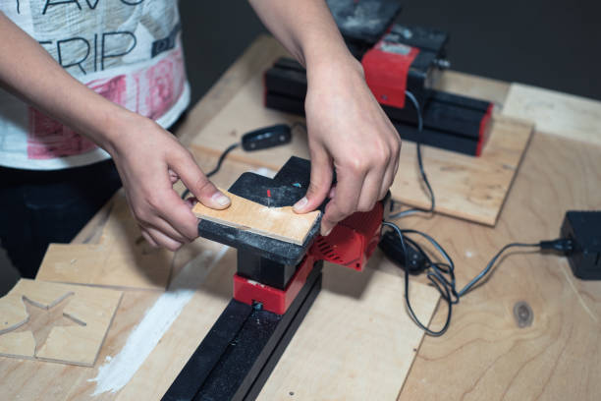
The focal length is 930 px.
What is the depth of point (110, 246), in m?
0.925
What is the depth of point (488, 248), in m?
0.947
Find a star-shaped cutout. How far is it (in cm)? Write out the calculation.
Pixel: (45, 319)
Edges: (9, 331), (82, 321)
Size in pixels = sqrt((82 - 9)**2 + (331 - 321)**2) = 74 px
Real size ~ 6.8 cm
Depth = focal length * real size / size in pixels = 930 * 6.8 / 74 = 85.5 cm
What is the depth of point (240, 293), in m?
0.830
